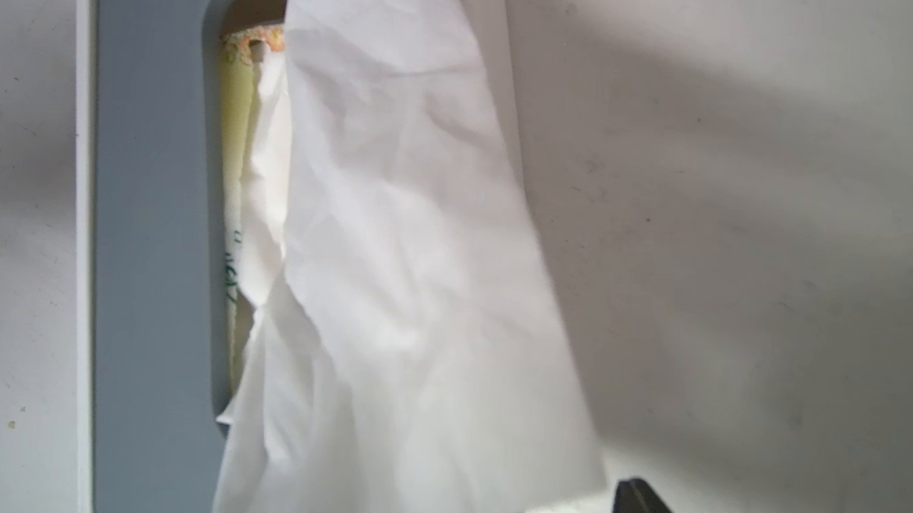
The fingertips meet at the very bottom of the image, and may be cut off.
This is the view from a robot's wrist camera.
The lateral offset of the tissue box at (147, 191) from the gripper fingertips is 9.6 cm to the left.
Looking through the wrist camera, the vertical separation between the gripper's forward line and the tissue box at (147, 191) is 4.2 cm up.
The approach-axis offset between the TCP and the tissue box at (147, 191) is 5.8 cm.
